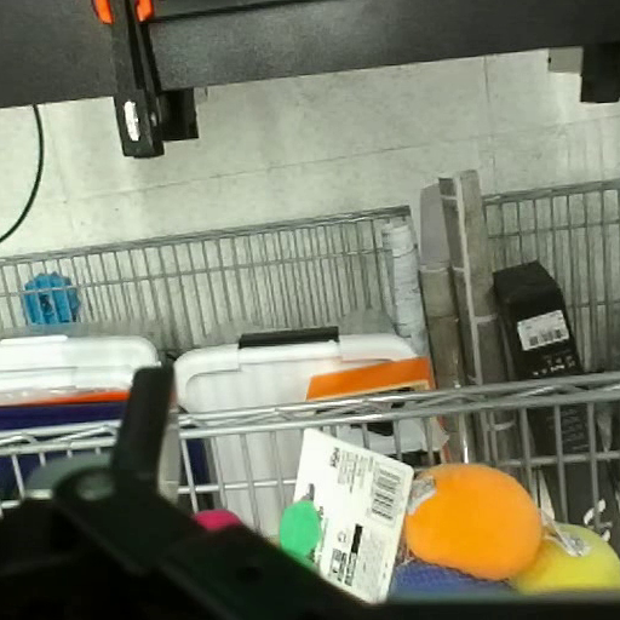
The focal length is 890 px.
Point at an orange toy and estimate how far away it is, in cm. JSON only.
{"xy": [472, 521], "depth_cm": 52.9}
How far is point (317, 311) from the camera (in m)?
1.261
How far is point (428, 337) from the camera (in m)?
1.163
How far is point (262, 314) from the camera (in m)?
1.270
